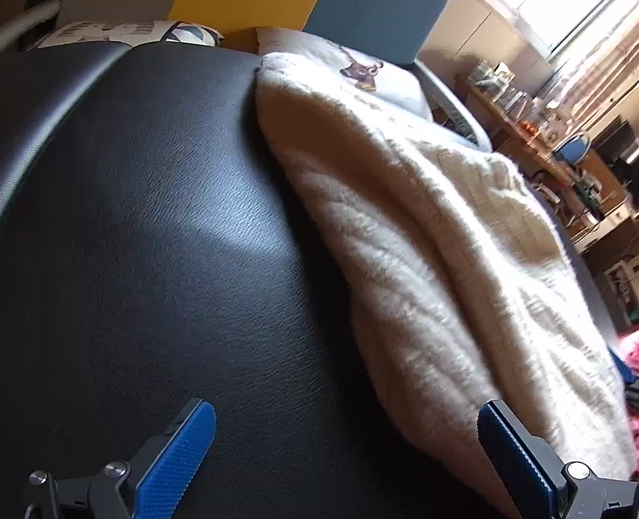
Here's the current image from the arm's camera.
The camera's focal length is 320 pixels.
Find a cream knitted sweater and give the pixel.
(429, 254)
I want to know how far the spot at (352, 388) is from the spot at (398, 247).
8.3 cm
